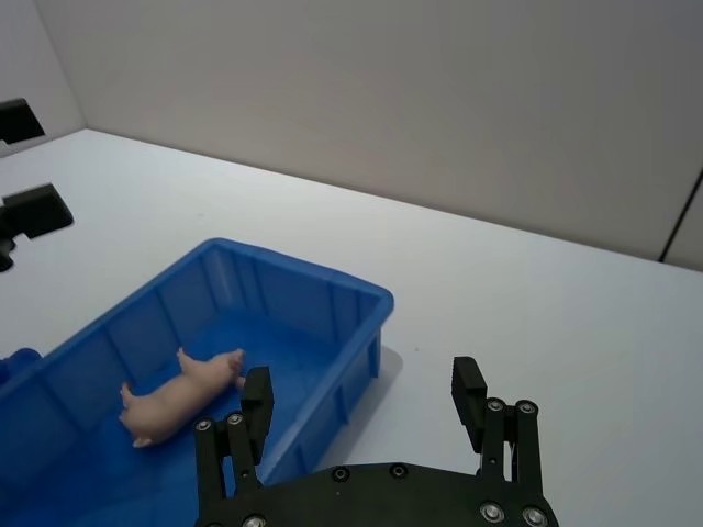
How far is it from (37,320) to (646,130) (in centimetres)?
59.0

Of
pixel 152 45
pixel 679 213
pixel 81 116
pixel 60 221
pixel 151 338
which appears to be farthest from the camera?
pixel 81 116

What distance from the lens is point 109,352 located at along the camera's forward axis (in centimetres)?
30.4

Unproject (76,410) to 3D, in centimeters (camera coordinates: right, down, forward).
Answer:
(-18.6, 10.0, 29.2)

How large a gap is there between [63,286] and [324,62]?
1.249 ft

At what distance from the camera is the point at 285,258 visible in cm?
34.8

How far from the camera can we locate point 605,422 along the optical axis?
0.296 meters

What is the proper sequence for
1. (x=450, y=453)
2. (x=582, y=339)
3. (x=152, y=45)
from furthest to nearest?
(x=152, y=45) > (x=582, y=339) > (x=450, y=453)

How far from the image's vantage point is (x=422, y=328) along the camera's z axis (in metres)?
0.377

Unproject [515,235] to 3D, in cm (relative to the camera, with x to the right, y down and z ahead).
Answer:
(18.5, -3.2, 48.1)

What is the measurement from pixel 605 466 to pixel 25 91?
95.3 centimetres

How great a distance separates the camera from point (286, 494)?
107 mm

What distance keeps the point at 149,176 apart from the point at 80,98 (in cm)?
31.5

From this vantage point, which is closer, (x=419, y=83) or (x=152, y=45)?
(x=419, y=83)

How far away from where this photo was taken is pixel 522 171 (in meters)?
0.460

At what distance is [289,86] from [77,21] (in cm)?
41.8

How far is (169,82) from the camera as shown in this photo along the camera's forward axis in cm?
65.7

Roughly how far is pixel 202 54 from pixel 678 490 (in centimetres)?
67.3

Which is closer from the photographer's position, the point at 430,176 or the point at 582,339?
the point at 582,339

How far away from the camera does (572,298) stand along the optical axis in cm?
39.6

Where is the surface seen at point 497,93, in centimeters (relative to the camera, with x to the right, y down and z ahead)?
(14.7, -17.0, 42.9)

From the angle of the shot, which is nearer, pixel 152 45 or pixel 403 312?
pixel 403 312

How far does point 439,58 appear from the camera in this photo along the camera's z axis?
43.8cm
